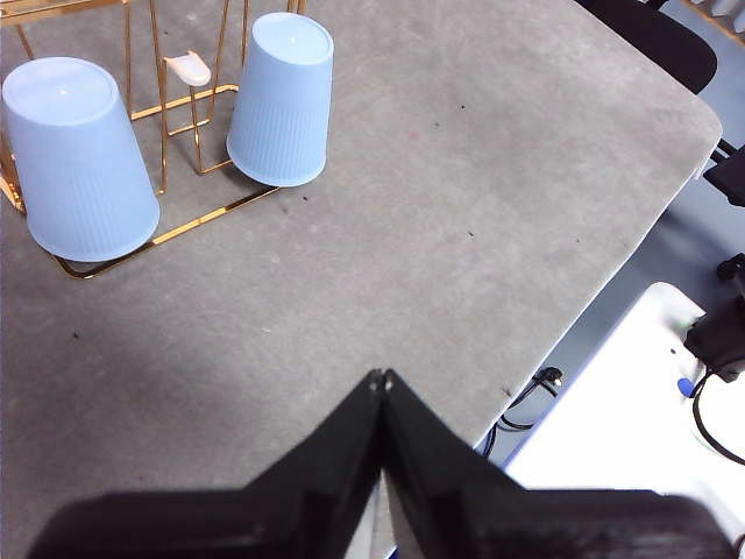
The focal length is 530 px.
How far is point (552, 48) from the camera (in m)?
0.745
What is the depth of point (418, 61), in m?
0.645
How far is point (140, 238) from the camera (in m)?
0.368
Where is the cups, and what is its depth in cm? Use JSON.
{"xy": [76, 157], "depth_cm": 29.7}
